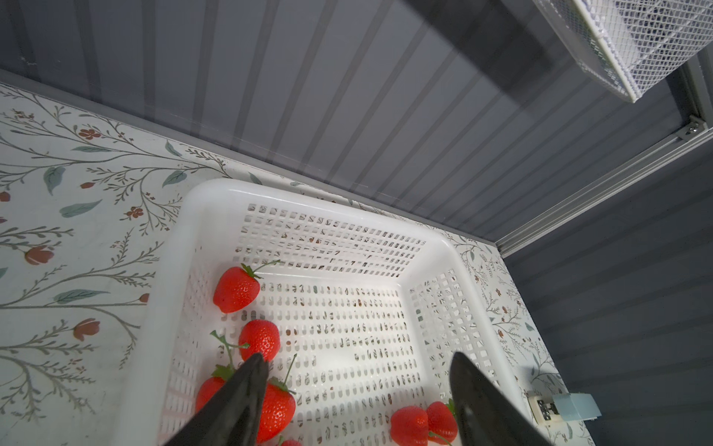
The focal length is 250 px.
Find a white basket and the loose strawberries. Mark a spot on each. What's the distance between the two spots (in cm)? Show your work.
White basket: at (215, 193), depth ≈ 21.6 cm
Loose strawberries: at (260, 339), depth ≈ 23.2 cm
Gap across the image ≈ 12.9 cm
Depth gap = 23.2 - 21.6 = 1.6 cm
Distance = √(gap across the image² + depth gap²) = √(12.9² + 1.6²) = 13.0 cm
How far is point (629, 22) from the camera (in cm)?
22.8
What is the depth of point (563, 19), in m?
0.246
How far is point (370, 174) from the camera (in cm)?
49.5
